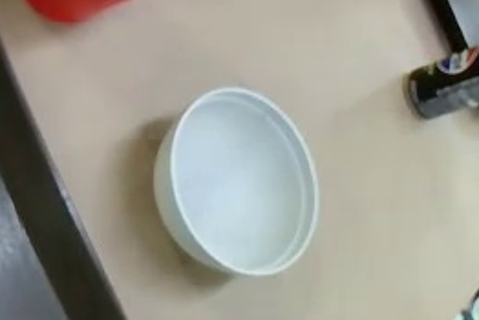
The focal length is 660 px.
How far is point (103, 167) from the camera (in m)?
0.39
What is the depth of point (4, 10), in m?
0.36
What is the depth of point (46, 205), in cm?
34.0
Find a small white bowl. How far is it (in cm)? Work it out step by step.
Position in the image: (236, 194)
Endpoints: (235, 88), (235, 273)
Size in the image = 273 - 88 = 185 px
Physical size ~ 11.7 cm
Distance from the camera = focal length * physical size / size in the image = 660 * 11.7 / 185 = 41.7 cm
